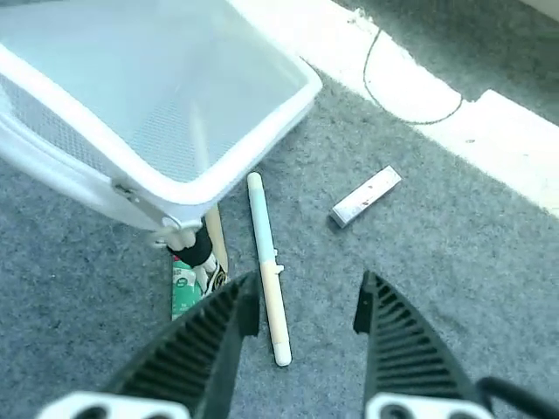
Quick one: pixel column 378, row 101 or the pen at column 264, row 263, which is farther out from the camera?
Pixel column 378, row 101
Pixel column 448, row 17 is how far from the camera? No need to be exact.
0.38 m
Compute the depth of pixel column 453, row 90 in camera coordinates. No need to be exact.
0.36 m
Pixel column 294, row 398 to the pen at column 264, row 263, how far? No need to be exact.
0.09 m
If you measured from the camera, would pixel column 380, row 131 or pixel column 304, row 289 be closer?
Pixel column 304, row 289
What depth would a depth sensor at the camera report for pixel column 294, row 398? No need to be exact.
0.26 m
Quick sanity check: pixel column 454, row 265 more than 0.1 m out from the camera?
Yes
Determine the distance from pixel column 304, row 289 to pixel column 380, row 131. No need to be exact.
0.15 m
